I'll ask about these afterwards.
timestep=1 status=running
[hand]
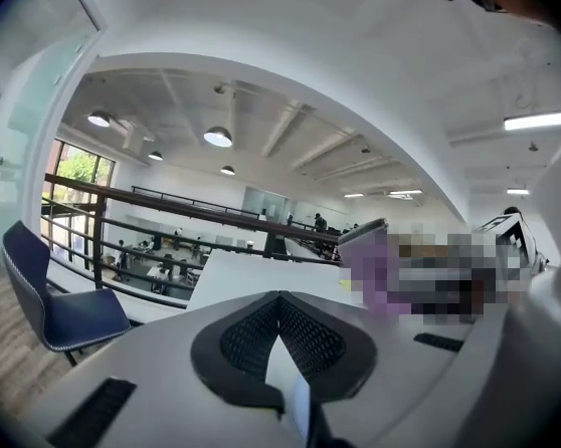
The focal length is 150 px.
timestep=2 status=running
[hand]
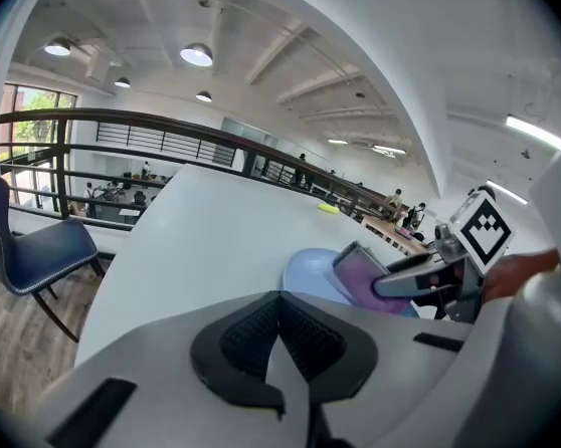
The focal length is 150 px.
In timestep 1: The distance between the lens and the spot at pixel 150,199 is 0.82 m.
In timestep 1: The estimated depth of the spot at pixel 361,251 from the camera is 0.17 m.
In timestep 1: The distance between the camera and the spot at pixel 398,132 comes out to 1.40 m.
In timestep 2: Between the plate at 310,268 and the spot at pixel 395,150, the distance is 5.59 m.
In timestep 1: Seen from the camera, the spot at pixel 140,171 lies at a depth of 4.75 m.
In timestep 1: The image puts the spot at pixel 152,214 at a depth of 5.46 m.
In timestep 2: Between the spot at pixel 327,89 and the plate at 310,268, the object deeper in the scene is the spot at pixel 327,89.
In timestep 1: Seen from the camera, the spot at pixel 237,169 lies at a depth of 5.76 m.
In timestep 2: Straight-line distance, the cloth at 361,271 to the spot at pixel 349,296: 0.05 m.
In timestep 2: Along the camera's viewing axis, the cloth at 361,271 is 0.21 m out.
